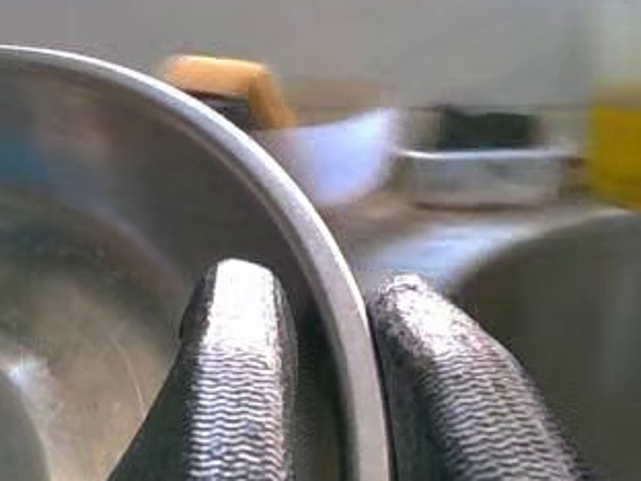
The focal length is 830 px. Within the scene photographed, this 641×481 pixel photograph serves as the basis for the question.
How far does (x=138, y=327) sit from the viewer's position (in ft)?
0.487

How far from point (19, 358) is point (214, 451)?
10.3 cm

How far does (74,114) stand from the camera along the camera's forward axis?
0.475ft

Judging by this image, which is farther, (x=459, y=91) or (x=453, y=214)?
(x=459, y=91)

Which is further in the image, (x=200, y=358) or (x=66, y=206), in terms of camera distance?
(x=66, y=206)

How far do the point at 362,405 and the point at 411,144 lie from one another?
42.3cm

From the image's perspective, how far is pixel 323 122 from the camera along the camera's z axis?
0.511m

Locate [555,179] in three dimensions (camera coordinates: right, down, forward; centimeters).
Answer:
(12.0, -3.1, 43.9)

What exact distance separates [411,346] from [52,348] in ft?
0.307

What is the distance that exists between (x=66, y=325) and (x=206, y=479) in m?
0.101

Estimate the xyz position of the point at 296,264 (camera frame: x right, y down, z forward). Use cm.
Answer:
(-0.3, 0.3, 10.2)

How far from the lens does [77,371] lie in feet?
0.489

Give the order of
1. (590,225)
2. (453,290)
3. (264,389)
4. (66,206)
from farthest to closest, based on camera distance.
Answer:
(590,225) > (453,290) > (66,206) > (264,389)

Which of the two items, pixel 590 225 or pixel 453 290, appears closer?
pixel 453 290

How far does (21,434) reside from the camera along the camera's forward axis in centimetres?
14.3

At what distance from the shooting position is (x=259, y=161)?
11.9cm

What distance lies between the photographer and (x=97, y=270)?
0.514ft

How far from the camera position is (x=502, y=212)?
1.455ft

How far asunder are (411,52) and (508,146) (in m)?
0.087

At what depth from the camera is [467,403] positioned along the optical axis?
0.072 metres

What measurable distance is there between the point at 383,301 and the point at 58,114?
0.268 feet

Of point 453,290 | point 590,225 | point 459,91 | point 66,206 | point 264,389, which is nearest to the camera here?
point 264,389

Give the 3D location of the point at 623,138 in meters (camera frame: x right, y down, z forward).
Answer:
(0.153, -0.052, 0.437)
